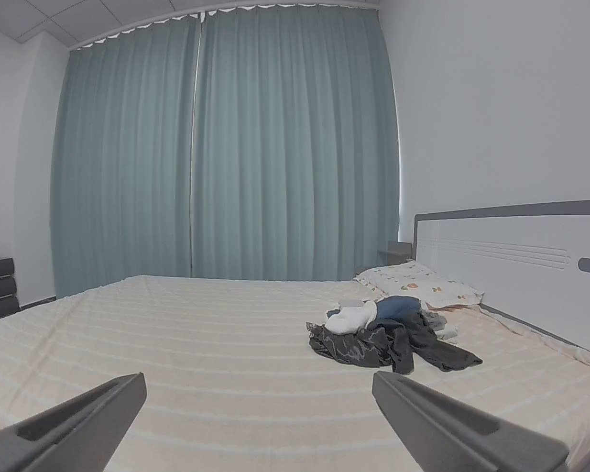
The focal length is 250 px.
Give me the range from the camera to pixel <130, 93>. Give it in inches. 72.4 inches.
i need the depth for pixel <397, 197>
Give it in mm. 2011 millimeters.
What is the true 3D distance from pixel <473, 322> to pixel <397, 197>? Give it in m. 1.339 meters.
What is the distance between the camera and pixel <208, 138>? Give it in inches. 74.9 inches.
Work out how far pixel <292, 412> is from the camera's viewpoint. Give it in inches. 15.7 inches.
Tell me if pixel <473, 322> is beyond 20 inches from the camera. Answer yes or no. Yes.
